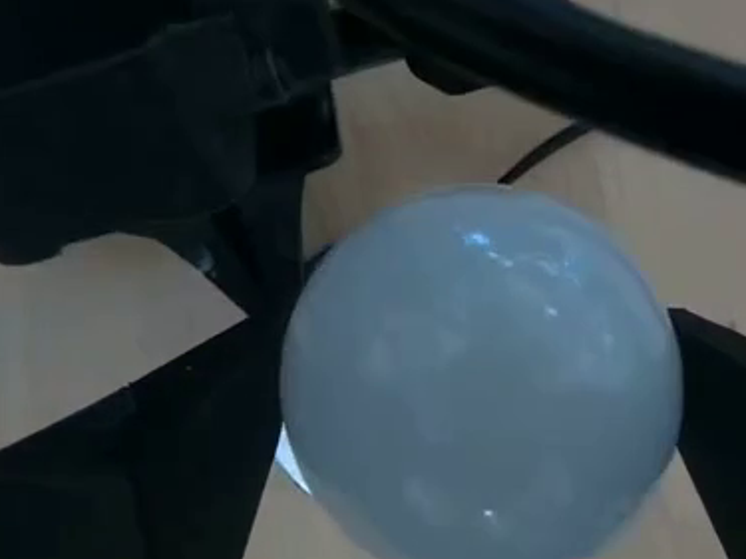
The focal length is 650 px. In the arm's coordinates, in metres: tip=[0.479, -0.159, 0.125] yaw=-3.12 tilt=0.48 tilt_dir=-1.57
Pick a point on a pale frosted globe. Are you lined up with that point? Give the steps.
Pale frosted globe: pixel (484, 357)
Going straight down, the gripper lands at: (470, 327)
Offset right in the picture ≈ 0.000 m
Offset up in the picture ≈ -0.003 m
Picture right, in the arm's axes = (cos(yaw), sin(yaw)) = (cos(-3.12), sin(-3.12)) = (-1.000, -0.022)
Picture up, in the arm's axes = (-sin(yaw), cos(yaw)) = (0.022, -1.000)
Move = offset right · picture right + offset up · picture up = 0.000 · (-1.000, -0.022) + (-0.003) · (0.022, -1.000) = (0.000, 0.003) m
Target = tip + move = (0.479, -0.159) + (0.000, 0.003) = (0.479, -0.156) m
Distance to move = √(0.000² + 0.003²) = 0.003 m
Lined up (within 0.02 m)? 0.003 < 0.02, so yes
